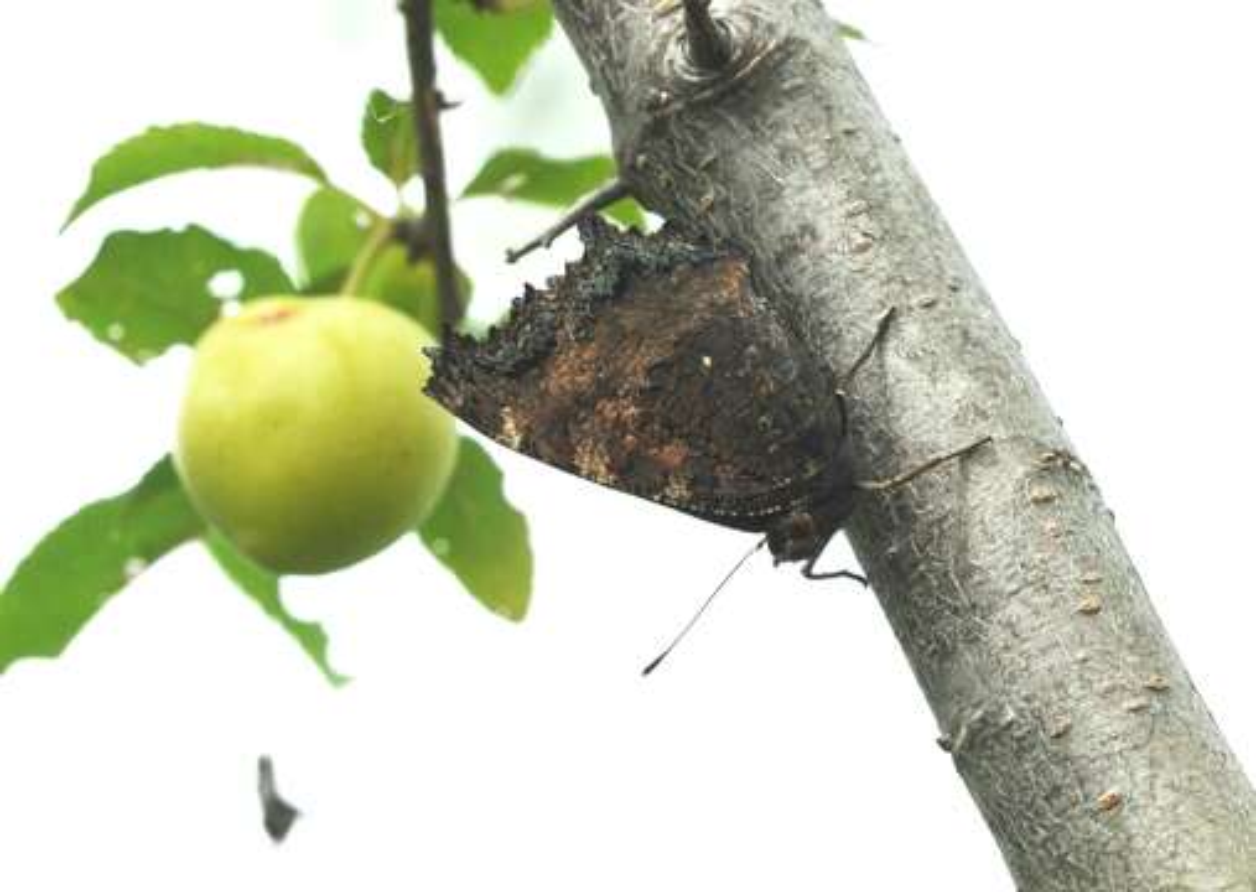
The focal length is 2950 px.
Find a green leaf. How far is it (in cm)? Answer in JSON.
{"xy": [187, 157], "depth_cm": 27.4}
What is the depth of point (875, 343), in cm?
19.3
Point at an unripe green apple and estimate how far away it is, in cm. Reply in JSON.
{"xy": [313, 432], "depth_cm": 25.2}
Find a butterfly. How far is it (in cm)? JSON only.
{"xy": [670, 390], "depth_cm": 21.0}
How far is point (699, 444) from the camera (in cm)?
21.0
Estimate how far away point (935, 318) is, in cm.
19.4
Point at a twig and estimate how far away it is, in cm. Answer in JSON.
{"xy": [573, 216], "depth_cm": 21.4}
